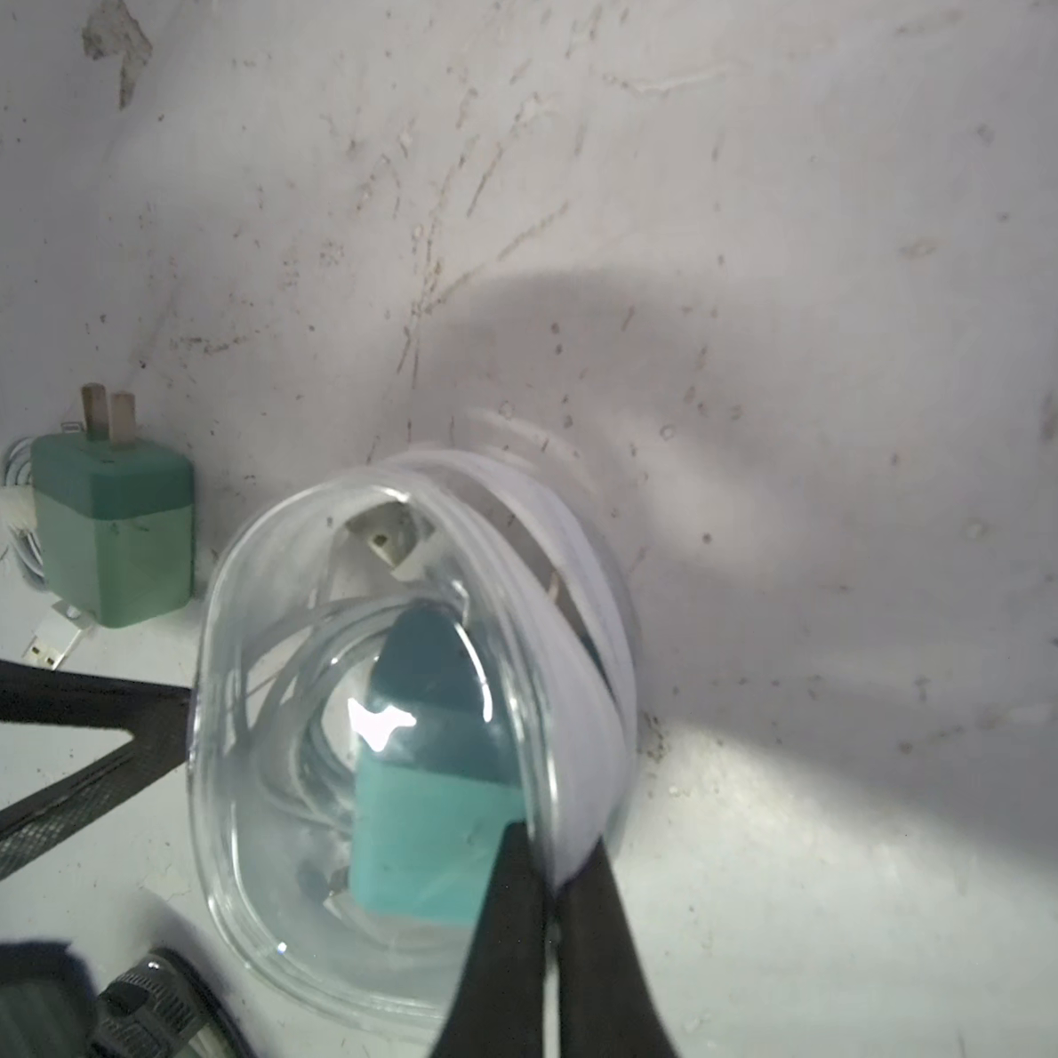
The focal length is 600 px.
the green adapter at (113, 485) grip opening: 4.4 cm
